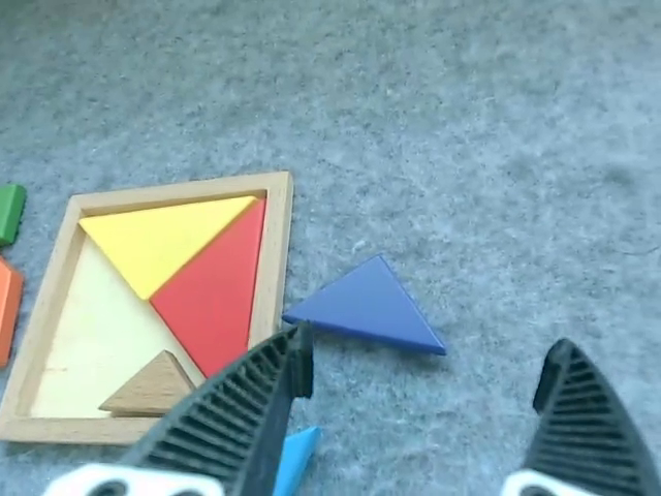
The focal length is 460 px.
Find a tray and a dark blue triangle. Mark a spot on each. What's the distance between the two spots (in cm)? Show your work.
Tray: at (177, 188), depth ≈ 22.9 cm
Dark blue triangle: at (367, 304), depth ≈ 17.9 cm
Difference in the image plane ≈ 10.4 cm
Depth difference = 22.9 − 17.9 = 5.0 cm
Total distance = √(difference in the image plane² + depth difference²) = √(10.4² + 5.0²) = 11.5 cm
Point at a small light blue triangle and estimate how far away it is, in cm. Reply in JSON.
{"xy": [294, 455], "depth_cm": 16.1}
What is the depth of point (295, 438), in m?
0.164
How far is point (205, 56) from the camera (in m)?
0.288
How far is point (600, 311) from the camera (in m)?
0.167
